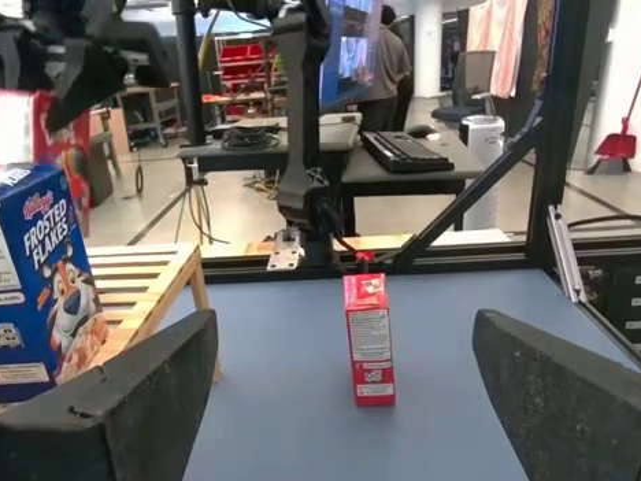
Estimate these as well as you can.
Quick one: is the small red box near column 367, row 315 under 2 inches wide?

Yes.

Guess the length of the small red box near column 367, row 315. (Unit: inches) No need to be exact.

Estimated 5 inches.

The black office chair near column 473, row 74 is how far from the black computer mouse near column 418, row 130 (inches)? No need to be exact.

Somewhere around 155 inches.

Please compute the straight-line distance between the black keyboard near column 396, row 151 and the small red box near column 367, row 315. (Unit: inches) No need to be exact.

Straight line: 33 inches.

